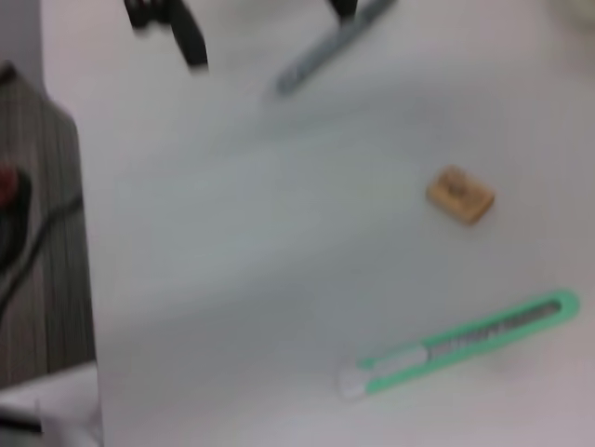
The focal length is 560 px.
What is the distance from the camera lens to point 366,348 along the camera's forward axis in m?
0.306

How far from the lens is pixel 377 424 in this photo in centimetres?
28.7

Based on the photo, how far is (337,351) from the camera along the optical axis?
0.308m

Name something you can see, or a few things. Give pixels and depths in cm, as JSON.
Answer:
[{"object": "knife", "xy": [465, 340], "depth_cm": 29.7}, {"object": "glue stick", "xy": [334, 45], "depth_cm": 40.4}, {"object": "eraser", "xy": [460, 194], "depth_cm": 32.7}]

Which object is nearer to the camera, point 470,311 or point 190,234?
point 470,311

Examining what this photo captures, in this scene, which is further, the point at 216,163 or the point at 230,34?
the point at 230,34

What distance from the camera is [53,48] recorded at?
0.479m

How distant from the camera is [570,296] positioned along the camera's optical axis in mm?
298

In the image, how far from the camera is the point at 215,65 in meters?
0.432

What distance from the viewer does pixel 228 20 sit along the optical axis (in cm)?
45.4

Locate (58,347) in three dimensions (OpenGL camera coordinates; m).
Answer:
(-0.532, -0.266, -1.231)

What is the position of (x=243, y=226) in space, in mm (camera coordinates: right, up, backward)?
(-39, -1, -358)

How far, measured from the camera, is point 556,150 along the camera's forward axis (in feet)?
1.118

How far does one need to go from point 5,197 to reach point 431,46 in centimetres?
135.1

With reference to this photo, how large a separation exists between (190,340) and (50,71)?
0.275 meters

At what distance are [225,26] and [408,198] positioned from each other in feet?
0.715

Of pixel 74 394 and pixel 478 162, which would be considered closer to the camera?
pixel 478 162

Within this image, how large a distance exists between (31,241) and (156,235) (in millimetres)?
1163
